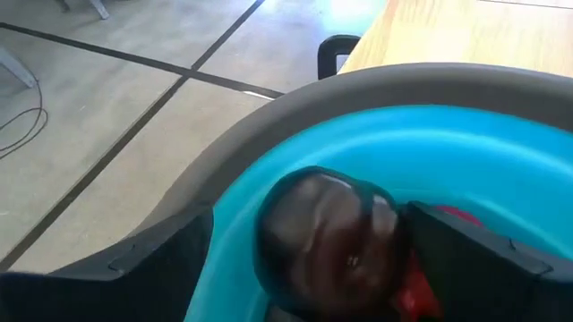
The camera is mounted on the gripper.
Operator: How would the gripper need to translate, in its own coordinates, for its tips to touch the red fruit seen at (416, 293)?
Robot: 0.035 metres to the right, 0.021 metres down, 0.018 metres back
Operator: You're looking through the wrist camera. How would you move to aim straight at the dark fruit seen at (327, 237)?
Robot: 0.003 metres to the right, 0.000 metres down
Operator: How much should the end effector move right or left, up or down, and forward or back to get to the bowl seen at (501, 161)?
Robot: 0.073 metres to the right, 0.018 metres up, 0.010 metres forward
